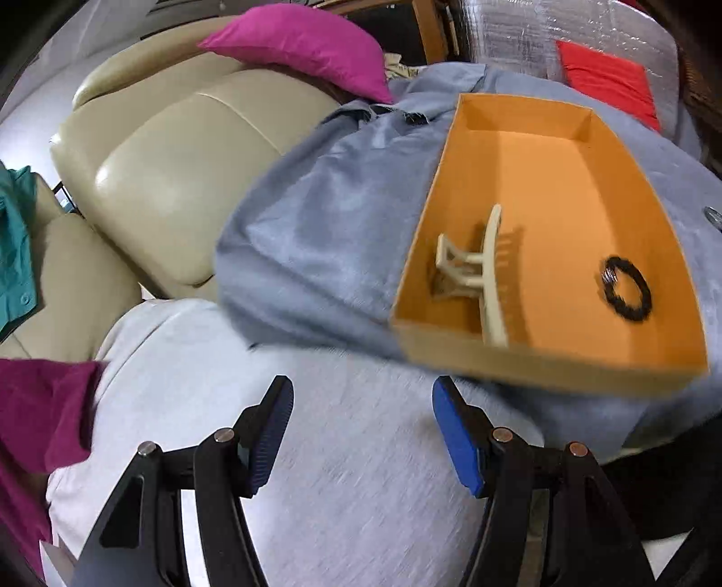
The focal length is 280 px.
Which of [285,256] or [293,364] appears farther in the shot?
[285,256]

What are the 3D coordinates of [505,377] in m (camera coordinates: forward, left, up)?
(0.130, -0.078, -0.037)

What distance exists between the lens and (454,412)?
8.7 cm

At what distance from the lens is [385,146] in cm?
37.7

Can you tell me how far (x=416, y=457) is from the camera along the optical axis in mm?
139

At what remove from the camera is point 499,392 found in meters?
0.15

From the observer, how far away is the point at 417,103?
423 millimetres

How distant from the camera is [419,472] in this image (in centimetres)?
13.3

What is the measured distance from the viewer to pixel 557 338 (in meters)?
0.15

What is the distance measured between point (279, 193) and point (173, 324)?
21.6 centimetres

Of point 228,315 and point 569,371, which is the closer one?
point 569,371

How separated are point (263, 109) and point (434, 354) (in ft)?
1.49

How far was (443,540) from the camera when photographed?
105mm

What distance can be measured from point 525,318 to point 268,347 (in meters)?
0.19

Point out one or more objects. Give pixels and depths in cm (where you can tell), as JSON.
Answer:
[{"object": "black beaded bracelet", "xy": [627, 289]}, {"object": "magenta cushion", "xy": [303, 50]}, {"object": "beige leather sofa", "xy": [172, 172], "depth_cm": 28.4}, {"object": "orange box", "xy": [451, 190], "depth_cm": 20.5}]

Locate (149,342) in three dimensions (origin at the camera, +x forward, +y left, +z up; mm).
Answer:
(246, 241, -38)

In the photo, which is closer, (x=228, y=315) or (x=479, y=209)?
(x=479, y=209)

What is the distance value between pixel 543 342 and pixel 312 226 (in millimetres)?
238
